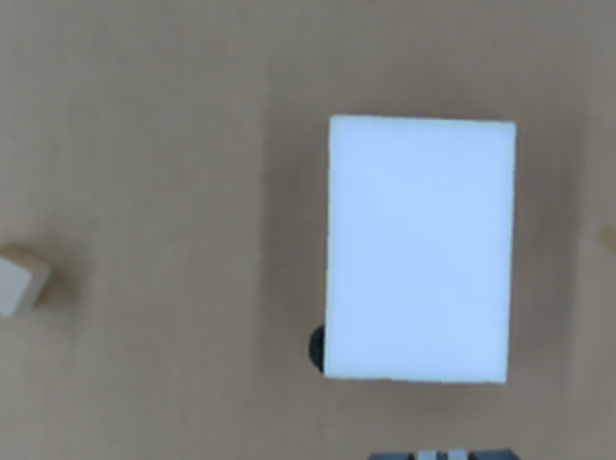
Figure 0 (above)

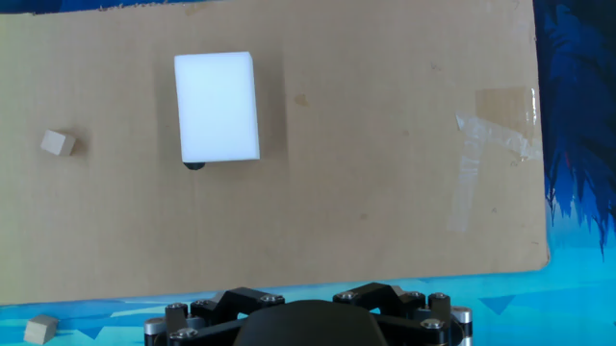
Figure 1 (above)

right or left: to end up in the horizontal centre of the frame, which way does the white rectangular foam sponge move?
right

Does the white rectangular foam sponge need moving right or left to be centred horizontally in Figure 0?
left

